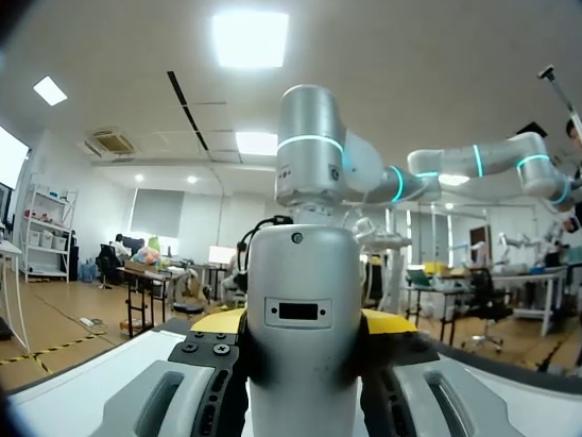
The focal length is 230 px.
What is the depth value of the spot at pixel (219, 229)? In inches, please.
Somewhere near 195.1 inches.
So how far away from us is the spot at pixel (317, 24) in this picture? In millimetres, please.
I'd estimate 1270 millimetres.
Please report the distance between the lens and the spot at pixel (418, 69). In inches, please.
Its depth is about 59.5 inches.
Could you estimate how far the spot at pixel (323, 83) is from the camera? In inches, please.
It's about 76.8 inches away.
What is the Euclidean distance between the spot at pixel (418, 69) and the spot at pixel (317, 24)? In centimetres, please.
I'd say 103.7 centimetres.
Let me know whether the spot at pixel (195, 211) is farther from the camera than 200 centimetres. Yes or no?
Yes.
